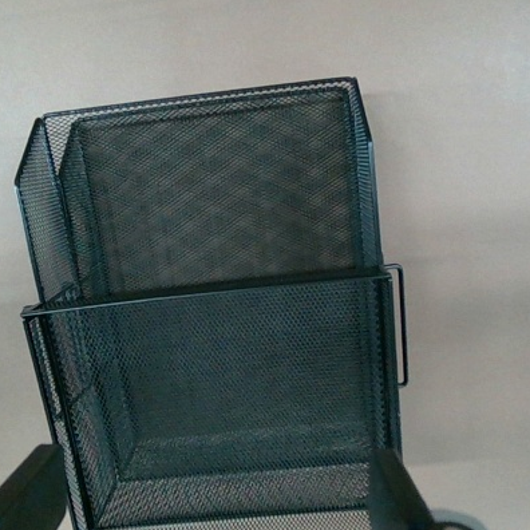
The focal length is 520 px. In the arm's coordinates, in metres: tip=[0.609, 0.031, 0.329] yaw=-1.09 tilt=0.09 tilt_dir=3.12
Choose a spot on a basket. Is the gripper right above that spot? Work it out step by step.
Basket: pixel (214, 285)
Spot straight below the gripper: (255, 268)
Offset right in the picture ≈ -0.025 m
Offset up in the picture ≈ 0.011 m, after correcting for the viewing angle (in raw pixels, the point is below the landing spot)
Picture right, in the arm's axes = (cos(yaw), sin(yaw)) = (cos(-1.09), sin(-1.09)) = (0.462, -0.887)
Picture up, in the arm's axes = (-sin(yaw), cos(yaw)) = (0.887, 0.462)
Move = offset right × picture right + offset up × picture up = -0.025 × (0.462, -0.887) + 0.011 × (0.887, 0.462) = (-0.002, 0.027) m
Goal = tip + move = (0.609, 0.031) + (-0.002, 0.027) = (0.607, 0.058) m
Distance to move = √((-0.002)² + 0.027²) = 0.027 m
Lined up (within 0.02 m)? 0.027 ≥ 0.02, so no
